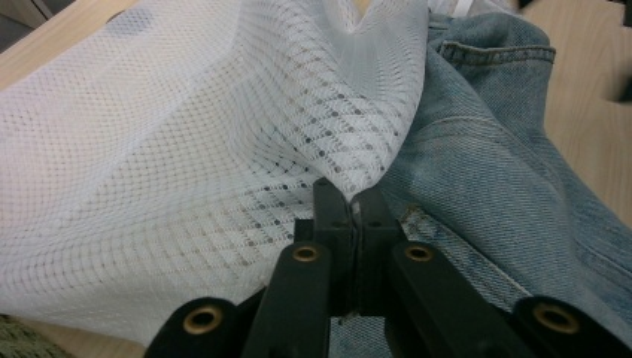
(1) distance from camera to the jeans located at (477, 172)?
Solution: The depth is 16.6 cm.
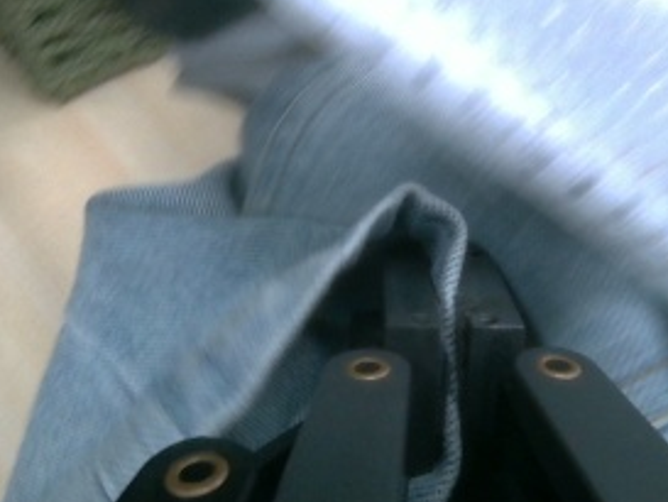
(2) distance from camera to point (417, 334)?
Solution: The depth is 7.8 cm.
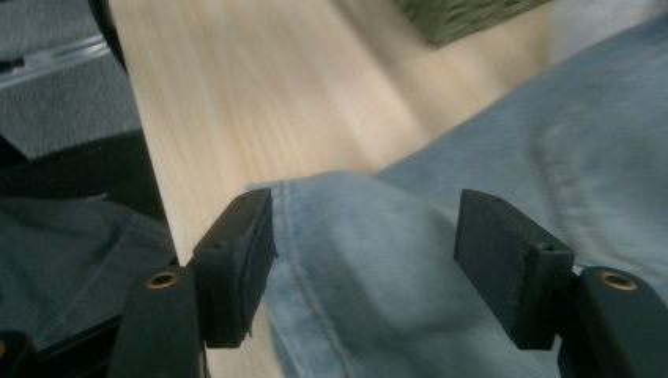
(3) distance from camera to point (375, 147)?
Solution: The depth is 18.9 cm.
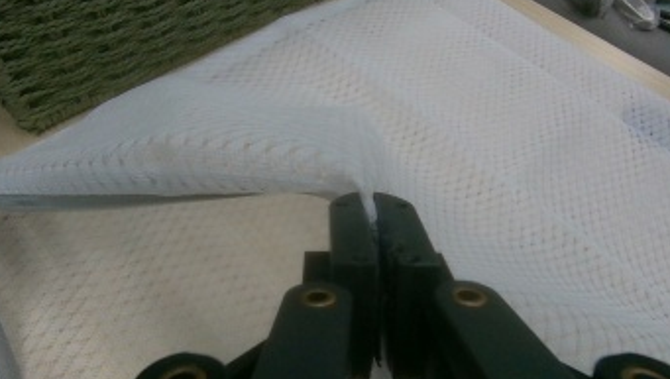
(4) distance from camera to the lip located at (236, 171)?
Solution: The depth is 15.1 cm.
